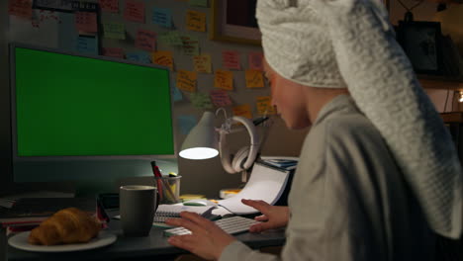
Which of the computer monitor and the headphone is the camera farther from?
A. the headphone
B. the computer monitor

A

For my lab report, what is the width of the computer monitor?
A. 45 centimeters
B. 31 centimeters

A

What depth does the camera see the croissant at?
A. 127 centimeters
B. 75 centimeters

A

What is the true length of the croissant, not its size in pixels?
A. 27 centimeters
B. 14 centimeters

B

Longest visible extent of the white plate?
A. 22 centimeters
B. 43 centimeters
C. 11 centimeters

A

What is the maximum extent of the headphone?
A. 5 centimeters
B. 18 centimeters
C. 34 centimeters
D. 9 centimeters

B

